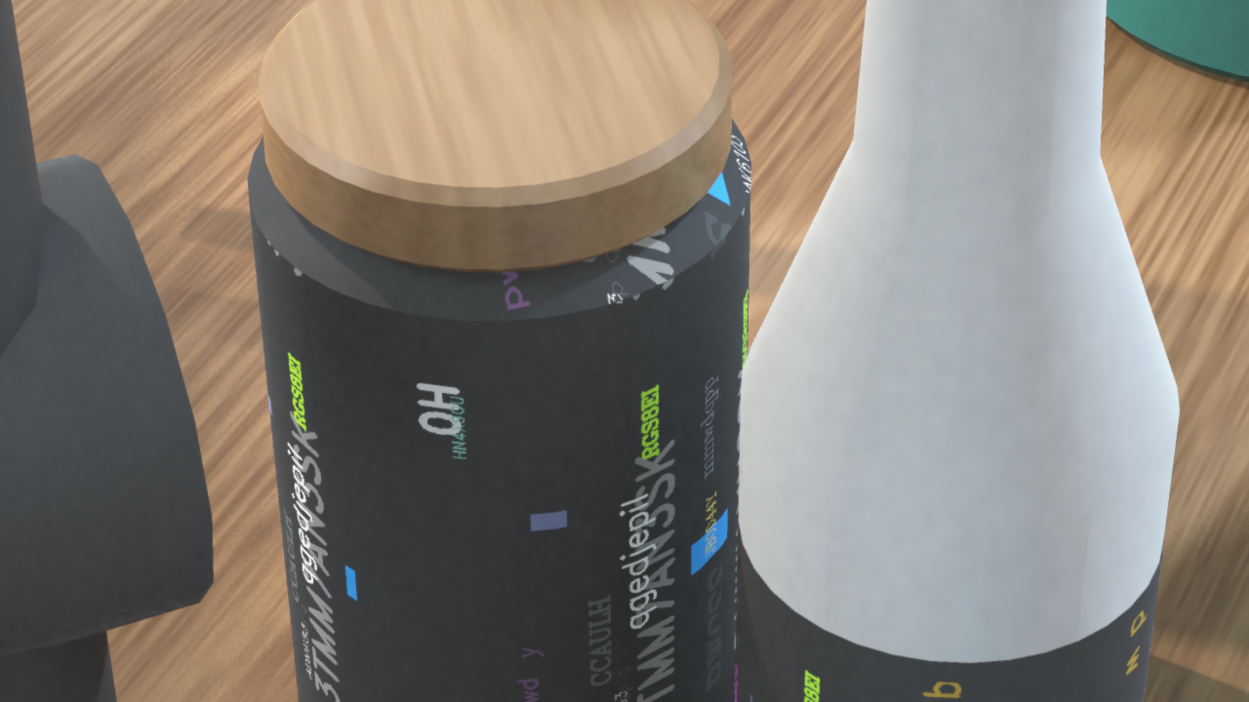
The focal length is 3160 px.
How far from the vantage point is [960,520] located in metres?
0.410

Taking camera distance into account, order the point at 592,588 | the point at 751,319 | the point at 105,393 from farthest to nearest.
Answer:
the point at 751,319 > the point at 592,588 > the point at 105,393

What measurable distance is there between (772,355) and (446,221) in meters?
0.057

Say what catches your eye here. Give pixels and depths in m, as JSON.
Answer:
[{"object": "jar", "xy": [504, 347], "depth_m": 0.462}]

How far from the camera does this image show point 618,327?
46.5cm

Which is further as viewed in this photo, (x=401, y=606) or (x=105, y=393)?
(x=401, y=606)

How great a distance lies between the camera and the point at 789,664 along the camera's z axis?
0.440 metres

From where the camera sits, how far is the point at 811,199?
28.05 inches

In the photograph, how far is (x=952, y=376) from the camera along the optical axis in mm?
404

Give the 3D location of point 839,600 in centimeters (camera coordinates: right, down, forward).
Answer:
(2.9, 3.4, 42.5)

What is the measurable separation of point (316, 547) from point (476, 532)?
3.4cm

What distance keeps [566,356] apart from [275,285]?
0.048 meters

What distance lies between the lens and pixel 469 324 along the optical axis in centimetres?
45.9

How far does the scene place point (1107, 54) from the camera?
0.760 metres

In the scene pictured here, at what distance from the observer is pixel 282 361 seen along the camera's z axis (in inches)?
19.20

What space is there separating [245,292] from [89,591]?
279 millimetres

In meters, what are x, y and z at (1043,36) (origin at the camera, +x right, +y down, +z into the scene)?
(0.051, -0.038, 0.384)

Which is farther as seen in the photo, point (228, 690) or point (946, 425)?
point (228, 690)
